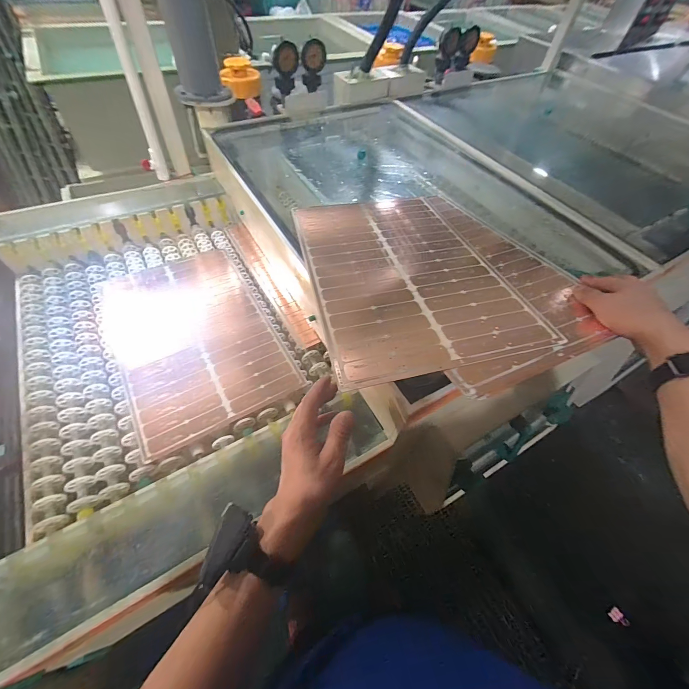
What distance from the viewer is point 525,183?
77.1 centimetres

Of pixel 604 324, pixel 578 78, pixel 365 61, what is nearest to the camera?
pixel 604 324

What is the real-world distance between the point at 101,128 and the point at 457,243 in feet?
7.048

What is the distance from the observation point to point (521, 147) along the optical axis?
4.416ft

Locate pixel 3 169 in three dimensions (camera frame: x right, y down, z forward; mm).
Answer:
(-1868, -961, 1751)

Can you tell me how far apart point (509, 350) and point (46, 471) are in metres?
0.758

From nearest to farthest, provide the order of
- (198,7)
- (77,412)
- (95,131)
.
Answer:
(77,412)
(198,7)
(95,131)

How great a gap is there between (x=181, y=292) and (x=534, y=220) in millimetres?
860

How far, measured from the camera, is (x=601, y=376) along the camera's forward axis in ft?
3.126

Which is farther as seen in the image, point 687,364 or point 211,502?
point 211,502

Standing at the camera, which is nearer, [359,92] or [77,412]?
[77,412]

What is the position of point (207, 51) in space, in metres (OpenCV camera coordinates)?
(-0.353, -0.757, 0.825)

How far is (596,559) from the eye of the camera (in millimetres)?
1217

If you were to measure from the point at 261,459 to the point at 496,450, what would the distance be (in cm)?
57.3

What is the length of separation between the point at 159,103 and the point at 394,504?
1215 mm

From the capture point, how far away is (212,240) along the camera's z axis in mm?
886

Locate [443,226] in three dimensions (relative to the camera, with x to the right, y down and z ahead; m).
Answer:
(0.199, -0.237, 0.641)

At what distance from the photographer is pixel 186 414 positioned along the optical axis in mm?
591

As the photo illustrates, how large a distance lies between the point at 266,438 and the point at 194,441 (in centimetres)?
14.3

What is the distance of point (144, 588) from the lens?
40.5cm

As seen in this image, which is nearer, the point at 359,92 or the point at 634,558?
the point at 359,92

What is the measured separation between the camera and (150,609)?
20.76 inches

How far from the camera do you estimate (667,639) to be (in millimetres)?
1029
